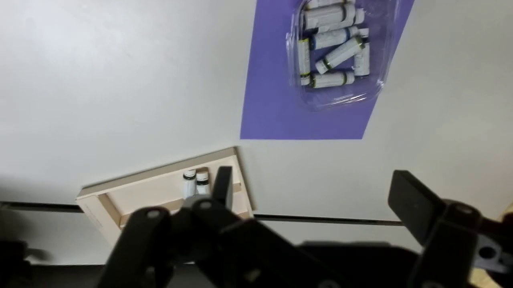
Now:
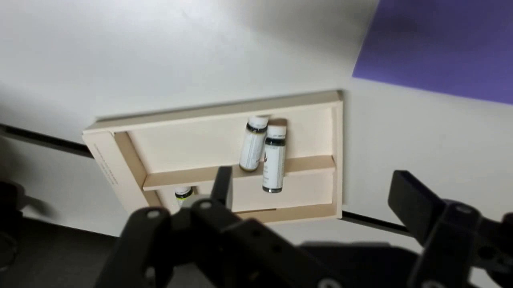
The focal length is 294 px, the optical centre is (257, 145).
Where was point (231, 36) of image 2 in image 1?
[165, 129]
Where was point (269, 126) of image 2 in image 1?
[197, 174]
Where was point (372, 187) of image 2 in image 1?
[270, 196]
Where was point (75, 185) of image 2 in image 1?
[68, 233]
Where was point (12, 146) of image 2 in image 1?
[17, 215]
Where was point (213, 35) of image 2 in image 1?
[154, 130]
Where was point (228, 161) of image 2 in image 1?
[175, 198]
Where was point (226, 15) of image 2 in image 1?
[160, 119]
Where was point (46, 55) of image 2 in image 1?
[47, 156]
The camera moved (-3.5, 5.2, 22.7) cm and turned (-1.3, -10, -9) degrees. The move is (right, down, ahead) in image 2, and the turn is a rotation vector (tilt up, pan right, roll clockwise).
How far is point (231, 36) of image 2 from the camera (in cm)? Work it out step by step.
In image 1: (165, 129)
Lens distortion: small
With the camera's turn undone = (165, 129) rotated by (1.3, 10, 9) degrees = (223, 113)
Disparity in y = 113 − 36 = 77 px
Pixels from centre = 113 − 145 = -32 px
Depth = (focal length × move down − pixels from centre × move ahead) / disparity = (294 × 5.2 − (-32) × 22.7) / 77 = (1528.8 − (-726.4)) / 77 = 2255.2 / 77 = 29.3 cm
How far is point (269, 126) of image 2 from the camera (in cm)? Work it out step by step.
In image 1: (197, 174)
Lens distortion: small
With the camera's turn undone = (197, 174) rotated by (1.3, 10, 9) degrees = (246, 161)
Disparity in y = 161 − 126 = 35 px
Pixels from centre = 161 − 145 = 16 px
Depth = (focal length × move down − pixels from centre × move ahead) / disparity = (294 × 5.2 − 16 × 22.7) / 35 = (1528.8 − 363.2) / 35 = 1165.6 / 35 = 33.3 cm
